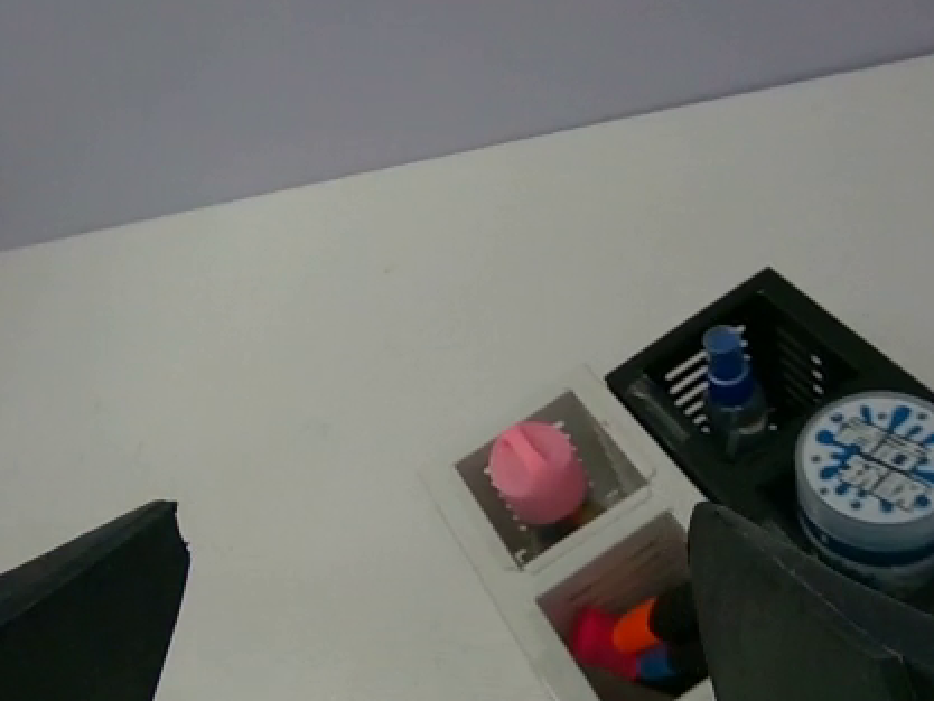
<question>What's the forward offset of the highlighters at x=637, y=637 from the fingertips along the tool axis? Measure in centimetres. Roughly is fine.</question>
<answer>About 10 centimetres</answer>
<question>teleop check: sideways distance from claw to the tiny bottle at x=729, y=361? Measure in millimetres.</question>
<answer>Right: 128 millimetres</answer>
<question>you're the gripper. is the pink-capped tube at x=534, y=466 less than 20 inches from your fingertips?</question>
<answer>Yes</answer>
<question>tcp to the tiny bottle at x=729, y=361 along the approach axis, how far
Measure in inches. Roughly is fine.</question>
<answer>About 8 inches</answer>
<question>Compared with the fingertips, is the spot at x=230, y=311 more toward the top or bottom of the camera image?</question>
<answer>Top</answer>
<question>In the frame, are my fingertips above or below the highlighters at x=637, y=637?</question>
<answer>Above</answer>
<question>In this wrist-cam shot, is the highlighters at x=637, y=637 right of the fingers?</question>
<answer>Yes</answer>
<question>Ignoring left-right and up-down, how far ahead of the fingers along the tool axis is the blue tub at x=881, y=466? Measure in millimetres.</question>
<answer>About 122 millimetres</answer>
